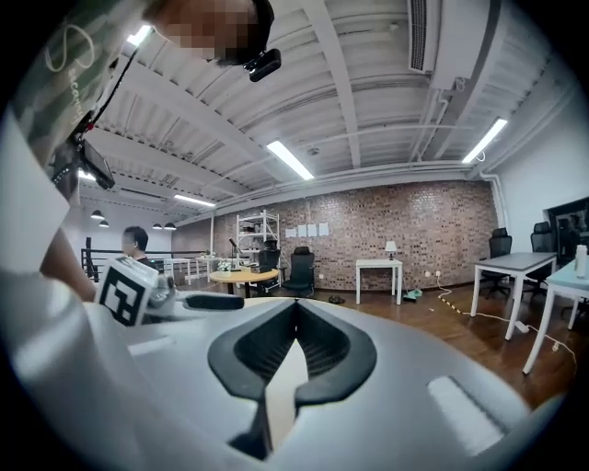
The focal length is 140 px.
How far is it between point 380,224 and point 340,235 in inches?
35.19

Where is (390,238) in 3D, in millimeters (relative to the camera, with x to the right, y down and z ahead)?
(1919, 141, 2594)

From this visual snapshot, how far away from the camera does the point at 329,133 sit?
6.699 ft

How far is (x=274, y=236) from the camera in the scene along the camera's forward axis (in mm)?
3486

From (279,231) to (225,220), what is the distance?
90.37 inches

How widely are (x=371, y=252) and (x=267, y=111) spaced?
10.245 ft

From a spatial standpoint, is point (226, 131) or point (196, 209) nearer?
point (226, 131)

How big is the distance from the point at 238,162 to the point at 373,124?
106.75 inches

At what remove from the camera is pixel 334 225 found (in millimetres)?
3113

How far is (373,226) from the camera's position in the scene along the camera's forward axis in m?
2.760

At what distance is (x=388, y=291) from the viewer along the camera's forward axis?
2.501 metres

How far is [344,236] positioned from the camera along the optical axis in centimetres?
299.6

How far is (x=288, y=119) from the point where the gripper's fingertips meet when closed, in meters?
2.368

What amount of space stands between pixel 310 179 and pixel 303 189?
479 mm

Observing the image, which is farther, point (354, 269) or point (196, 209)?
point (196, 209)

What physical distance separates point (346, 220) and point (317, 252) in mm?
988

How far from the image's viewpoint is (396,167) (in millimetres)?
2276

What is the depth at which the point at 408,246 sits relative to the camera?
2426 mm

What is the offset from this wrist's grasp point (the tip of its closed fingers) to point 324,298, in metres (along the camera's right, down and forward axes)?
(0.535, 1.313, 2.560)

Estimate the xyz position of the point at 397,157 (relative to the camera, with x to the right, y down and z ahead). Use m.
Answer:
(2.188, -1.653, 2.495)

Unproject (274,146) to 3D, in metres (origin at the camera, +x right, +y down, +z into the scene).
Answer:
(-0.300, -1.072, 1.573)

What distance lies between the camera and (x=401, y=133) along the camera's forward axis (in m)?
1.788

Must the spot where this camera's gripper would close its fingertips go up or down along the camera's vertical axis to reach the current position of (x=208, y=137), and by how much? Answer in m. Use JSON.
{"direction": "up", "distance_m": 1.663}

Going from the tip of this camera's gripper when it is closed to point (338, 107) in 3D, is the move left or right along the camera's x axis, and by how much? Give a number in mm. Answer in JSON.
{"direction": "right", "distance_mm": 551}

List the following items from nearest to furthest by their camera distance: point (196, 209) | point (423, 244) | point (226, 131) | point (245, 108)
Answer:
point (245, 108)
point (226, 131)
point (423, 244)
point (196, 209)

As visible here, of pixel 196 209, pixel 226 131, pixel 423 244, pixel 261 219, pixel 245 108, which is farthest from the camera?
pixel 196 209

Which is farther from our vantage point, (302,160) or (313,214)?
(313,214)
